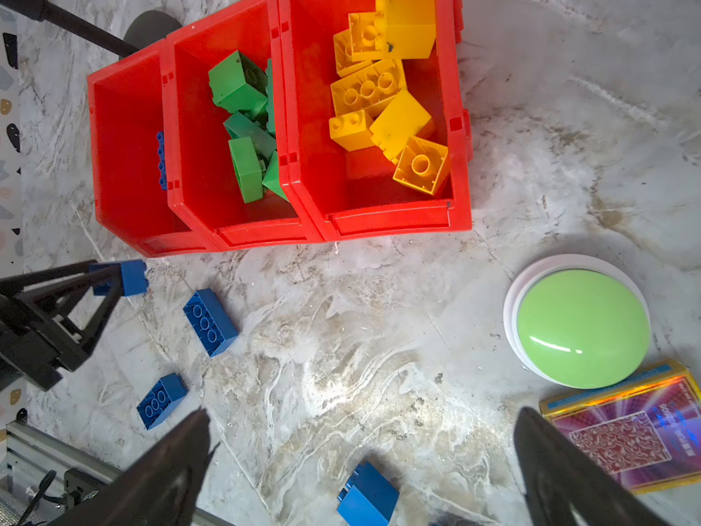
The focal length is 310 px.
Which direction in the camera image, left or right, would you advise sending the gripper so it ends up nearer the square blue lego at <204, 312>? left
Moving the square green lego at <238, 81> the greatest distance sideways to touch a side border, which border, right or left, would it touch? right
